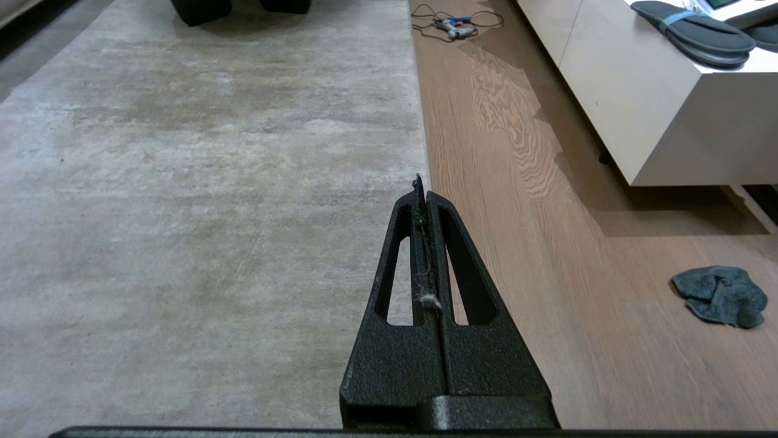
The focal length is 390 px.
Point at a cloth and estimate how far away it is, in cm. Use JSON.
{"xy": [719, 297], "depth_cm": 81.9}
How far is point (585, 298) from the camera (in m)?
0.860
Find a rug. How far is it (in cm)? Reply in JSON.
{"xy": [182, 201], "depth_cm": 103.3}
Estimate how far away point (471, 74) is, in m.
1.481
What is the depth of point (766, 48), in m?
0.775
